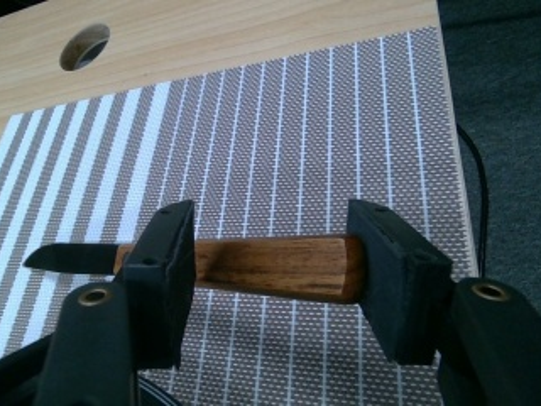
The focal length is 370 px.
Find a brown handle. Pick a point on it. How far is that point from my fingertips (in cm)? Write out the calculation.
Where the fingertips would meet: at (270, 224), depth ≈ 11.2 cm
Brown handle: at (308, 268), depth ≈ 9.2 cm
Ahead = object depth - fingertip depth = 9.2 - 11.2 = -2.0 cm
Right of the fingertips ≈ 0.8 cm
Down from the fingertips ≈ 1.0 cm
Total distance = √(ahead² + right² + down²) = √((-2.0)² + 0.8² + 1.0²) = 2.4 cm
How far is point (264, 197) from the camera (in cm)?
17.6
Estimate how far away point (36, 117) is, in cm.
27.8
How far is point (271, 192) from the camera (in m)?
0.18
